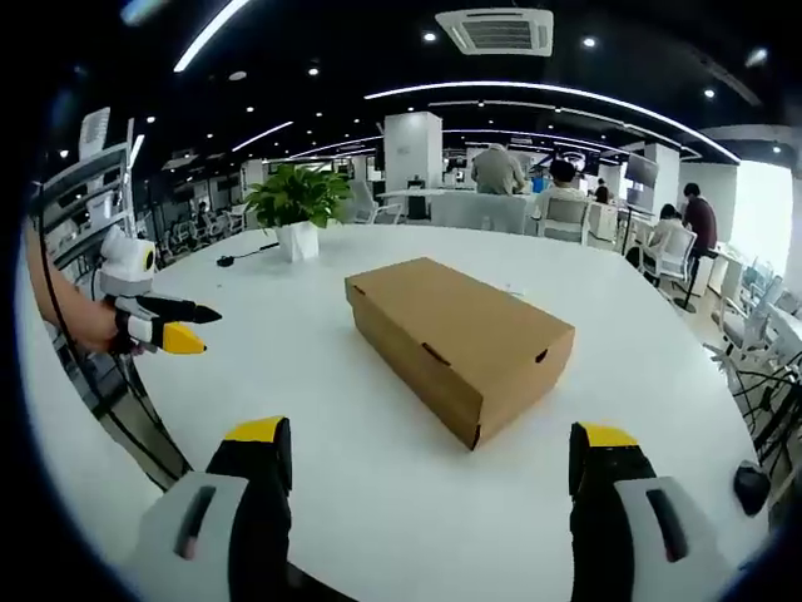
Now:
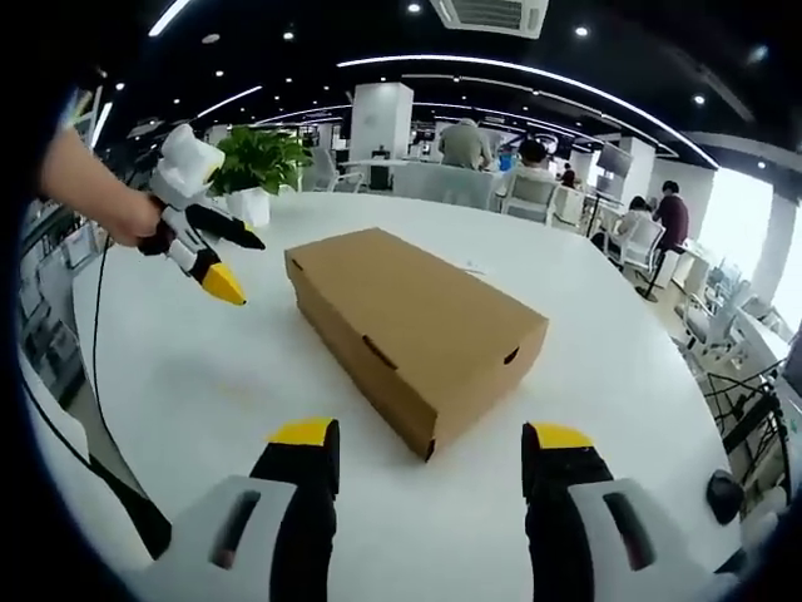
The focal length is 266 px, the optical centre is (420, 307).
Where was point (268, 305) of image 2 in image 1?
[330, 326]
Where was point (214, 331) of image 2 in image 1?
[278, 348]
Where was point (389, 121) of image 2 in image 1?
[421, 150]
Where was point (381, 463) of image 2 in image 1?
[434, 452]
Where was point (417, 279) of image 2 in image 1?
[463, 298]
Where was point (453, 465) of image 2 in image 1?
[495, 454]
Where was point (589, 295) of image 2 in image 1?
[620, 307]
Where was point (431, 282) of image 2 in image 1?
[475, 301]
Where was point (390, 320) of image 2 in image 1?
[443, 330]
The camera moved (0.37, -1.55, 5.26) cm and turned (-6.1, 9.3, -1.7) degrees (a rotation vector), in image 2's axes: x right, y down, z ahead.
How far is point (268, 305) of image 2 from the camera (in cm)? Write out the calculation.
In image 1: (330, 326)
Lens distortion: too large to triangulate
Depth by eye ≈ 37.0 cm
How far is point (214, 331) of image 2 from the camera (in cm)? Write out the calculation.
In image 1: (278, 348)
Lens distortion: too large to triangulate
Depth by eye ≈ 30.5 cm
